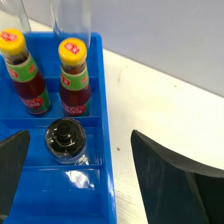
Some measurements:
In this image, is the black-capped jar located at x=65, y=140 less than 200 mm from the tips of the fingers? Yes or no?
Yes
